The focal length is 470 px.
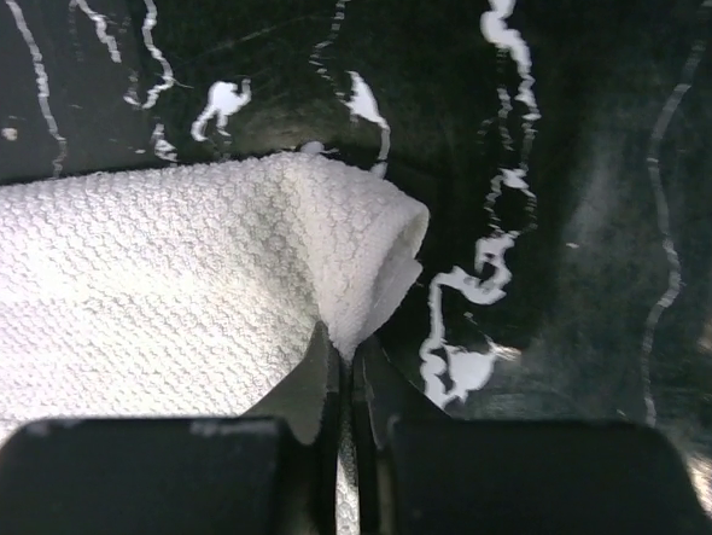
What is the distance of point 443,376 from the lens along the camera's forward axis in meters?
0.151

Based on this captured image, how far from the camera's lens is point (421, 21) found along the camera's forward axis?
0.387 ft

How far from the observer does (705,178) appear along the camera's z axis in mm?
115

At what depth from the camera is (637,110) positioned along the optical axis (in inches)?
4.47

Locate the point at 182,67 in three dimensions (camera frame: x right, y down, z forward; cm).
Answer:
(-5.0, -5.8, 13.7)

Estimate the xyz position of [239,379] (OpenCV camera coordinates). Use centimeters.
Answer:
(-4.0, 3.8, 16.0)

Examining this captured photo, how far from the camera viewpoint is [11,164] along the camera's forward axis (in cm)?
16.4

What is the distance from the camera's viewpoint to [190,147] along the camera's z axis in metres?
0.145

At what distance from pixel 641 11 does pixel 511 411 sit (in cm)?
11.3

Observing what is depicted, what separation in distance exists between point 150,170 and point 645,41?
0.140 meters

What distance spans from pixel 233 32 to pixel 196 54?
13mm

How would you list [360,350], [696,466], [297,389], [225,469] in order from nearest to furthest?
[225,469], [297,389], [360,350], [696,466]

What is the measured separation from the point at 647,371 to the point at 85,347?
0.604 feet

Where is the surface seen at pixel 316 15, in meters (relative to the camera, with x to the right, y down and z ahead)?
(-0.010, -0.066, 0.123)

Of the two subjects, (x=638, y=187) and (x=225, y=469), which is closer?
(x=225, y=469)

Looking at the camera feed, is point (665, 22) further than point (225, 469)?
Yes

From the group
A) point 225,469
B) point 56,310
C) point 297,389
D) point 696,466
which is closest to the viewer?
point 225,469

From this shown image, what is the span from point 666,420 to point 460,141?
0.102 m

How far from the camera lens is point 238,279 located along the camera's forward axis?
0.147 meters

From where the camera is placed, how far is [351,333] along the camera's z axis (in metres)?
0.122

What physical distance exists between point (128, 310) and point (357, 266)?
88 millimetres

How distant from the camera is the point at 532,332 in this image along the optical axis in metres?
0.139
